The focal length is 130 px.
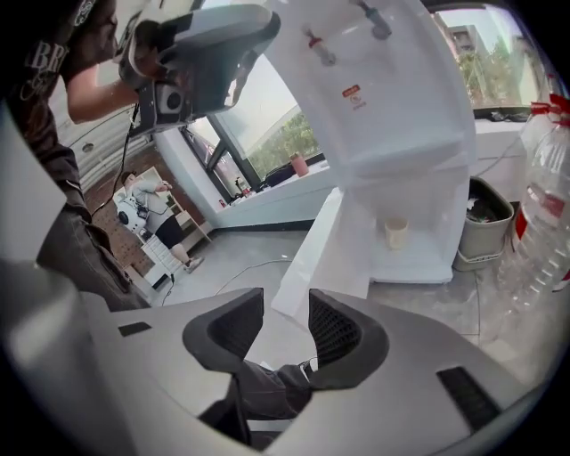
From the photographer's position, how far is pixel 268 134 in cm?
103.0

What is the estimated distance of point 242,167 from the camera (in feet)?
4.52

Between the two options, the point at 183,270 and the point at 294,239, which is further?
the point at 183,270

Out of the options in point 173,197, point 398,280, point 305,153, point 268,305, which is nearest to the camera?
point 398,280

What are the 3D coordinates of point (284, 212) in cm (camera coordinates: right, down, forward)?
(-1.2, -9.6, 100.8)

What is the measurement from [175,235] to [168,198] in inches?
58.50

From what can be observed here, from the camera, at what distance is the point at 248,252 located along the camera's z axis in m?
1.19

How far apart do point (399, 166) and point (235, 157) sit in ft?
4.94

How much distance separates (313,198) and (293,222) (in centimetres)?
30.5

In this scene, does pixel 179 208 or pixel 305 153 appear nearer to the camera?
pixel 305 153

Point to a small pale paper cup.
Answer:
[395, 234]

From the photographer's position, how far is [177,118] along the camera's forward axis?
0.10 m

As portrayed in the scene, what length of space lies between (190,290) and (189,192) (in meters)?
1.98

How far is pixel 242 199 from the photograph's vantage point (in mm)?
1463

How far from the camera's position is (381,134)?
0.20 m

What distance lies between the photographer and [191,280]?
132.1 cm

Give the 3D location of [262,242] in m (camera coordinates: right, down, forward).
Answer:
(-0.218, 0.160, 1.216)

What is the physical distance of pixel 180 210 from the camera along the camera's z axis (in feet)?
7.69
